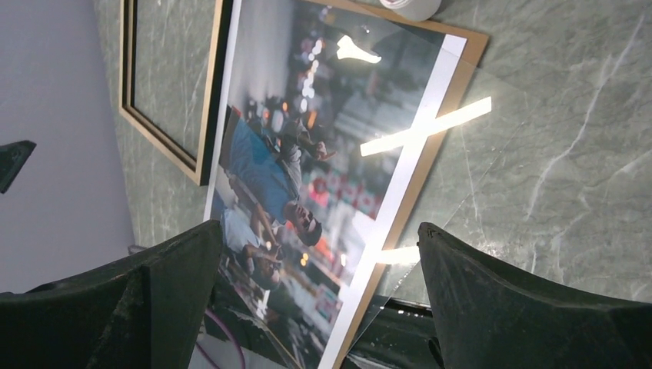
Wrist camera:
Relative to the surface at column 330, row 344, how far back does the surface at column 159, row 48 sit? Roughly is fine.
The surface at column 159, row 48 sits 195 millimeters further back.
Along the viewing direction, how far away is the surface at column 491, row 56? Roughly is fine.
Somewhere near 230 millimeters.
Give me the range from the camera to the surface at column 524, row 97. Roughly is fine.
I'd say 219 millimeters.
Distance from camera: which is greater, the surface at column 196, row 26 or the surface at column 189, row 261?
The more distant is the surface at column 196, row 26.
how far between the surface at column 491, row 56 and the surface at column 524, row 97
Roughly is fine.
They're about 37 millimeters apart.
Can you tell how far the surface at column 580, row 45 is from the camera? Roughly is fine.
Its depth is about 199 millimeters.
